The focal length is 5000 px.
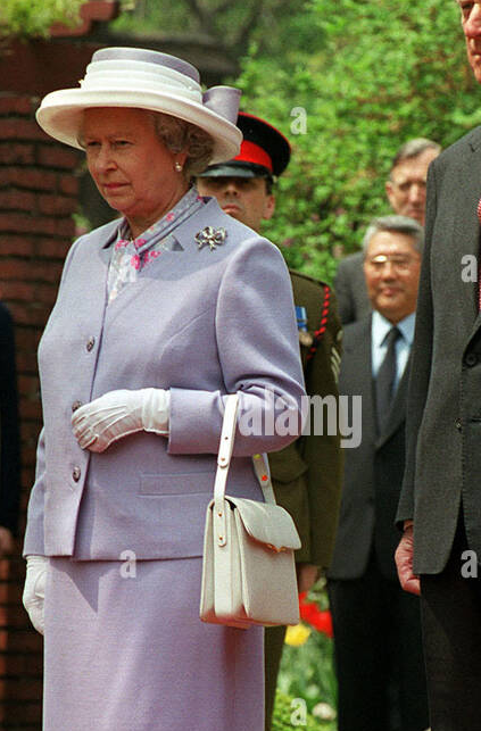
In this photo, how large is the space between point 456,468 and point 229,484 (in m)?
0.48

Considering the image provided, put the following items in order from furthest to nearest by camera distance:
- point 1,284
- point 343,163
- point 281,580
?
point 343,163 → point 1,284 → point 281,580

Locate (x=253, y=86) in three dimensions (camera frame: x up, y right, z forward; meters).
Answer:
(2.11, 0.10, 37.99)

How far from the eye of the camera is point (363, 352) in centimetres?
1978

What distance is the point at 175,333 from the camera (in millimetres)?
10670

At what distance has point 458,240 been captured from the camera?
10.9 m

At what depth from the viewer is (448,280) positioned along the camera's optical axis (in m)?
10.9

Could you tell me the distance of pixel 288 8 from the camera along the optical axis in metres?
62.1

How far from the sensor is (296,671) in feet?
90.7

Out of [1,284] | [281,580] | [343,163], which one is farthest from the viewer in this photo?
[343,163]

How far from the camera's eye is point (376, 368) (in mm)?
19702

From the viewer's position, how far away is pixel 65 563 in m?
10.7

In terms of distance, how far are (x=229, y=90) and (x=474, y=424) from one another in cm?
122

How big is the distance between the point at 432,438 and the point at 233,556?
75 centimetres

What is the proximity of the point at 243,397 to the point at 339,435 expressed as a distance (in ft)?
15.9

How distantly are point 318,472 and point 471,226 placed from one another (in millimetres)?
4481

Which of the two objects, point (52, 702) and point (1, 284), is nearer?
point (52, 702)

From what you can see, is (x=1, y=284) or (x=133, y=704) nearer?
(x=133, y=704)

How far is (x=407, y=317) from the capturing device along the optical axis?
1958 centimetres

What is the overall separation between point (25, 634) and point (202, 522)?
44.3ft

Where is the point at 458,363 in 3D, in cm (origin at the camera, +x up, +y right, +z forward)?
(0, 47, 1068)

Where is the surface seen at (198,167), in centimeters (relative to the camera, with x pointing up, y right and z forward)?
(44, -9, 1121)
